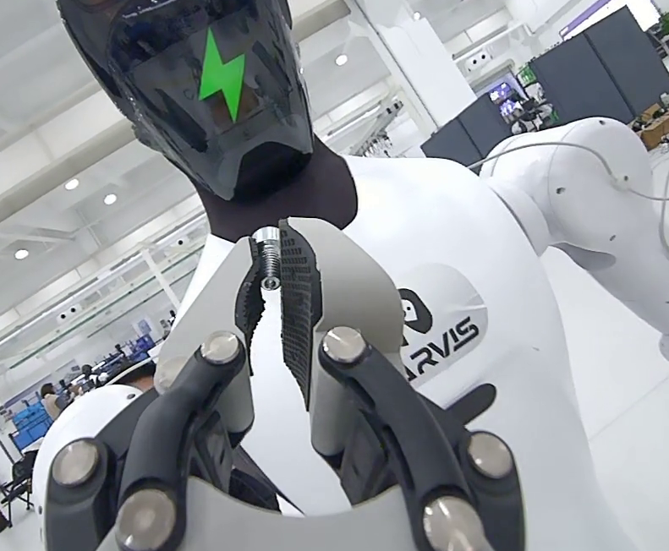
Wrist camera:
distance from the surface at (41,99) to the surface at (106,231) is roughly 2.36 m
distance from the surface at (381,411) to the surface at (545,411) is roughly 0.26 m
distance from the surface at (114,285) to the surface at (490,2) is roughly 7.83 m
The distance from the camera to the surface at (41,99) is 4.20 m.
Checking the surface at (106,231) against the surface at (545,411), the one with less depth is the surface at (545,411).
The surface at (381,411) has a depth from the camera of 0.08 m.
